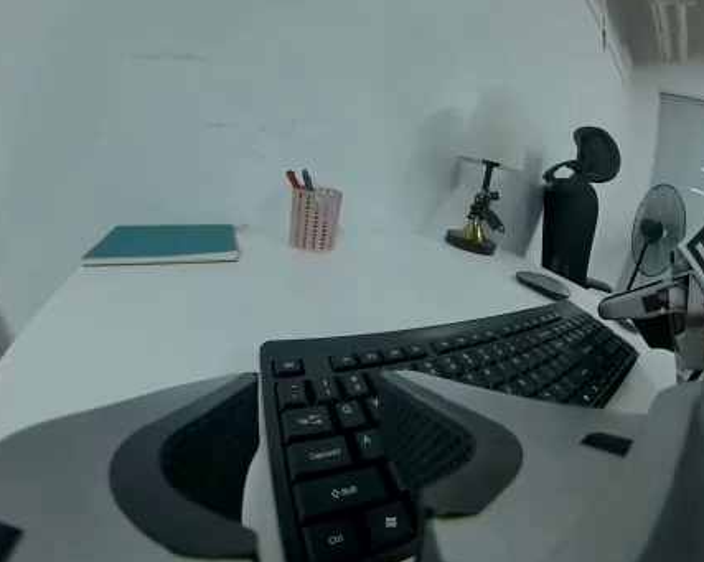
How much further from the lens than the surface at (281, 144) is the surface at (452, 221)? The range offset of the surface at (452, 221) beyond the surface at (281, 144) is 28.9cm.
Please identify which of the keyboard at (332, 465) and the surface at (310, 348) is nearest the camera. In the comparison between the keyboard at (332, 465) and the surface at (310, 348), the closer to the camera is the keyboard at (332, 465).
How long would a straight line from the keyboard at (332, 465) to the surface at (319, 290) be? From the keyboard at (332, 465) to the surface at (319, 290) it is 20.4cm.
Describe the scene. A robot gripper's two grey jaws with dark pads reach over a black keyboard on a white desk. Behind it are a teal book, a pink pen holder, a lamp with a white shade and a dark computer mouse. A black office chair and a fan stand off to the right.
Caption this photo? A gripper's view of a white desk with a black keyboard, a book, a pen holder and a lamp.
